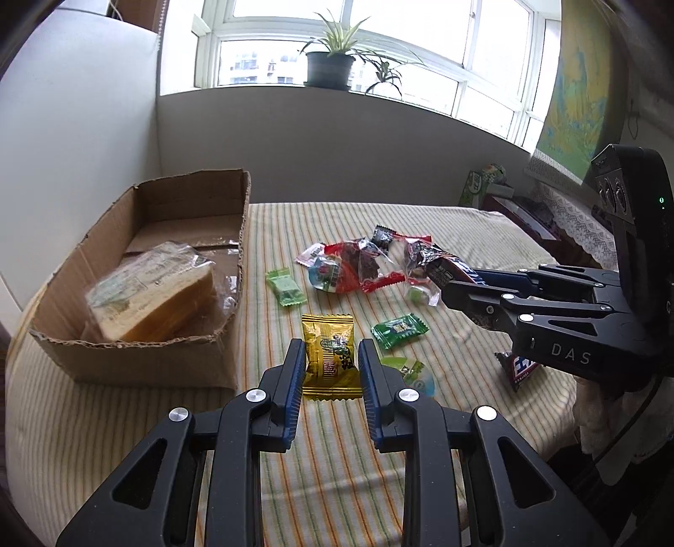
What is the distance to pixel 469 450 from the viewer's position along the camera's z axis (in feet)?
0.19

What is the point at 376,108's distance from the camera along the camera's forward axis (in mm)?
645

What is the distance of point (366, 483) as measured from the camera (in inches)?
4.54

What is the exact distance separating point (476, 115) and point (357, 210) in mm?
1812

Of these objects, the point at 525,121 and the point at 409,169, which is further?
the point at 525,121

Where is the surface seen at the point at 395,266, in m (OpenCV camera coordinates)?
(0.071, -0.015, 0.284)

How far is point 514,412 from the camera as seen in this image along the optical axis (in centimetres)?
15.2

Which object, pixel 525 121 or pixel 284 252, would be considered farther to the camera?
pixel 525 121

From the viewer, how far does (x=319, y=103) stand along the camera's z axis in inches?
23.73

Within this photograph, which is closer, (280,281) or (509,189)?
(280,281)

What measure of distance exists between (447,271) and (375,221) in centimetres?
20.6

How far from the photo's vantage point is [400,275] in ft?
0.80

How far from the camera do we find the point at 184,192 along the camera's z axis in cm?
28.2

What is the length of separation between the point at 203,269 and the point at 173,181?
0.599 feet

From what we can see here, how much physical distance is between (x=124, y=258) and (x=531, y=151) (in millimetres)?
1461

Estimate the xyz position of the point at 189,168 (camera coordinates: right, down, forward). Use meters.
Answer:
(-0.410, -0.319, 0.617)

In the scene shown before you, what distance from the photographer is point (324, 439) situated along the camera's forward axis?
0.14 metres
